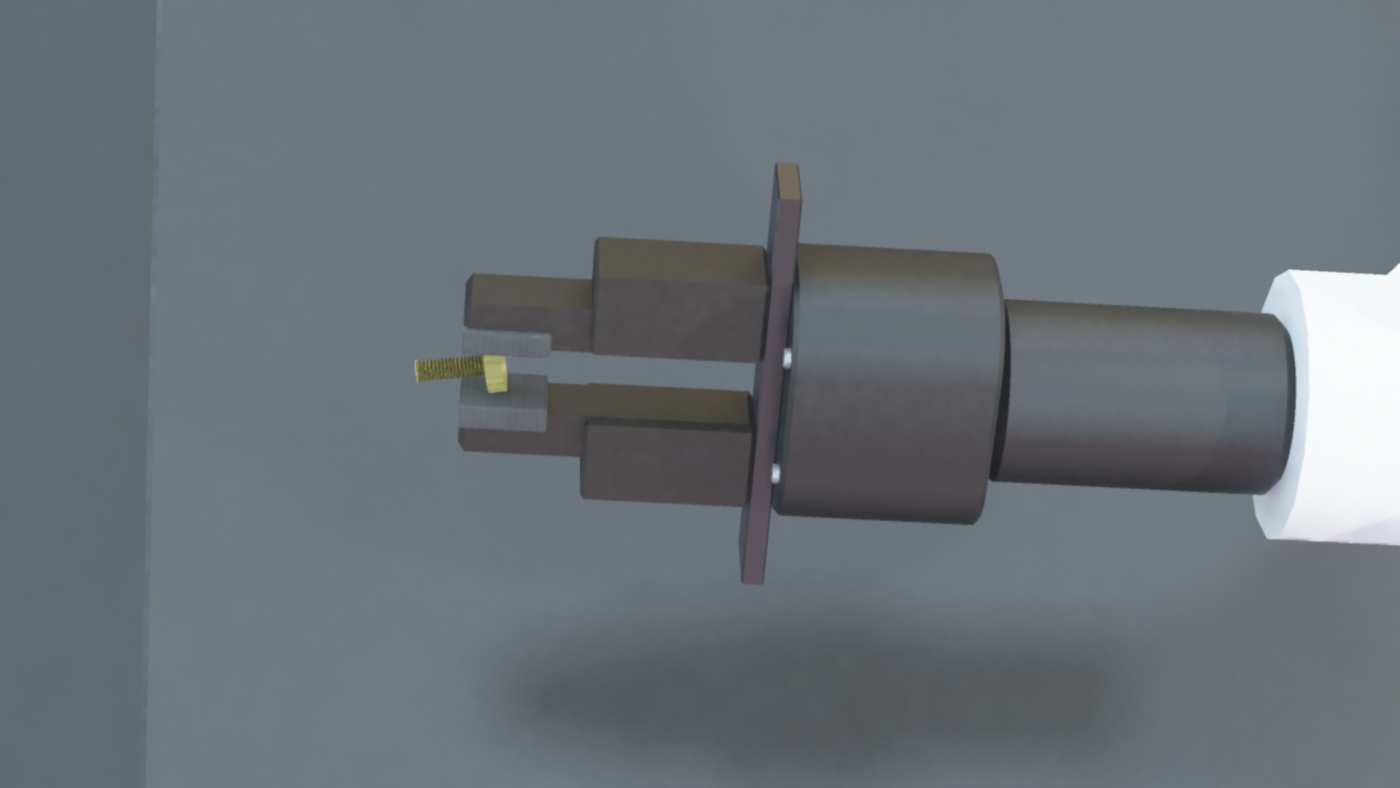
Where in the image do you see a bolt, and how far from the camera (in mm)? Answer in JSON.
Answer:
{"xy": [465, 369], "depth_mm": 902}

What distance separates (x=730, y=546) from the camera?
3.500 ft

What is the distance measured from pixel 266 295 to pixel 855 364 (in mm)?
275

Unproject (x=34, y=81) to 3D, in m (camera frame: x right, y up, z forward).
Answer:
(-0.365, 0.172, 1.940)

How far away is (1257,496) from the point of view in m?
0.934

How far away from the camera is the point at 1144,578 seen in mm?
1065

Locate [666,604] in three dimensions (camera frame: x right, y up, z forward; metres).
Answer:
(-0.010, -0.063, 1.061)

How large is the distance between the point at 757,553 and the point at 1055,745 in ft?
0.547

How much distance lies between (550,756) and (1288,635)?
224 millimetres

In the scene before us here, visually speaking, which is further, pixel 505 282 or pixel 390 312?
pixel 390 312

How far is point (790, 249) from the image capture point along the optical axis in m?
0.877

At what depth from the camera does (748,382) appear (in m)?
1.084

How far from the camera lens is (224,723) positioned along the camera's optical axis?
1.047 m

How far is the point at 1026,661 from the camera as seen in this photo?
105.6cm

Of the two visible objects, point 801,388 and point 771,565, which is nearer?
point 801,388

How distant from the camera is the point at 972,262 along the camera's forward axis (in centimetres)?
89.8

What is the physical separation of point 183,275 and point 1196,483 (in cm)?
34.8
